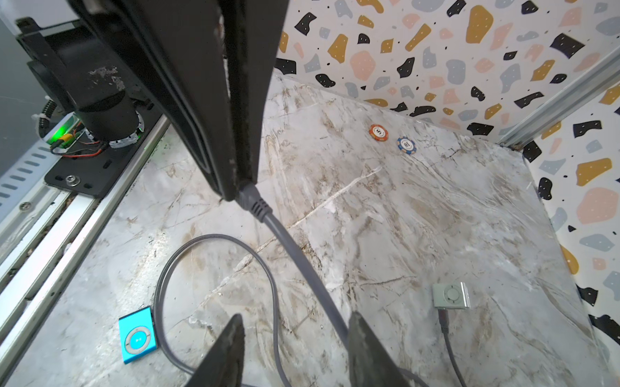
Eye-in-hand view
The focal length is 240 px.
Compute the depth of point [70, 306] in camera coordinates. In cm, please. 23.0
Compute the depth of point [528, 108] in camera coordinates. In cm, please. 55.0
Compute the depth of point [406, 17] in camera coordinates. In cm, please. 44.7
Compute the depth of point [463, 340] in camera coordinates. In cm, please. 32.4
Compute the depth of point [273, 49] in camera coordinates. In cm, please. 6.8
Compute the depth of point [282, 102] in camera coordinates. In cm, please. 45.0
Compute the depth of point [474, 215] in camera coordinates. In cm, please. 43.5
